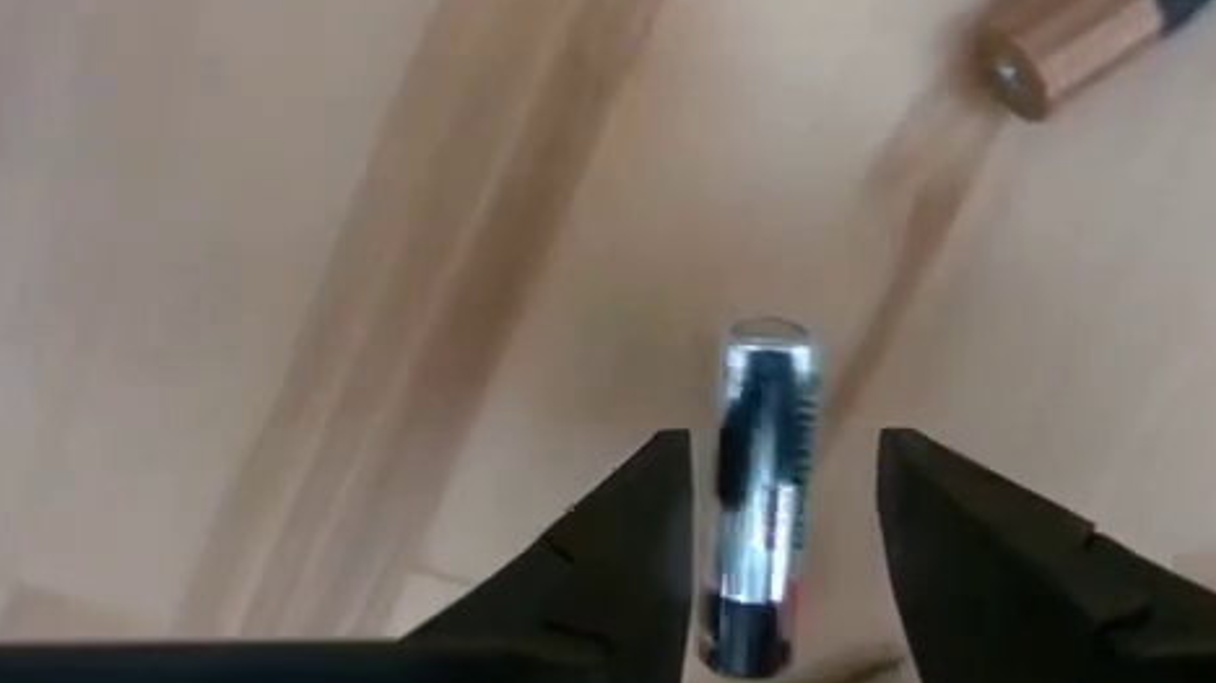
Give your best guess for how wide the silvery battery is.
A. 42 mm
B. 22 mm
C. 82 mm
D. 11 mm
D. 11 mm
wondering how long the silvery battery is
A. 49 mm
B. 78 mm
A. 49 mm
